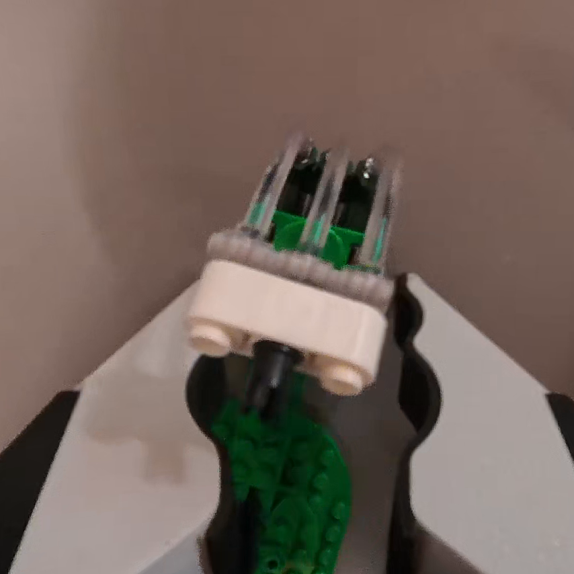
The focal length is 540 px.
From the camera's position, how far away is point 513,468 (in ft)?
0.25

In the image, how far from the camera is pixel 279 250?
6.8cm

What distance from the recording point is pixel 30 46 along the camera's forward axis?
0.15m

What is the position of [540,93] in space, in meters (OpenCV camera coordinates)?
(0.068, -0.051, 0.146)

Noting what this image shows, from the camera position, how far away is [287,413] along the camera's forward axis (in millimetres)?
157

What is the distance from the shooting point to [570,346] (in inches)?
6.05

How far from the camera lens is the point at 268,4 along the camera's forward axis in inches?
5.86

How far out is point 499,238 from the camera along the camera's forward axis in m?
0.15

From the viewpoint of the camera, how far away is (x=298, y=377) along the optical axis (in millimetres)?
159

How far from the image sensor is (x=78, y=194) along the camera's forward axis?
0.16m

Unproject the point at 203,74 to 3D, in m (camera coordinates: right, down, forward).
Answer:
(-0.022, -0.056, 0.152)
